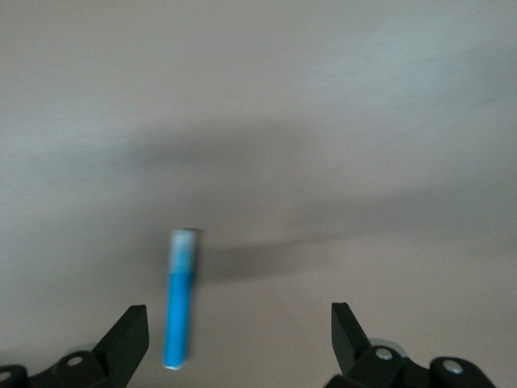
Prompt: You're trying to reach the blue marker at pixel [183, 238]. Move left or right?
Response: Left, I think.

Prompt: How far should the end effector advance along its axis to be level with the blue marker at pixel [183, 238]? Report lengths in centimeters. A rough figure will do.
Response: 10 cm in the pointing direction.

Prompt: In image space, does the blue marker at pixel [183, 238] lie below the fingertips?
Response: No.

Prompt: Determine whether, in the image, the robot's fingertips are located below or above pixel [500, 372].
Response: In the image, the robot's fingertips are above pixel [500, 372].

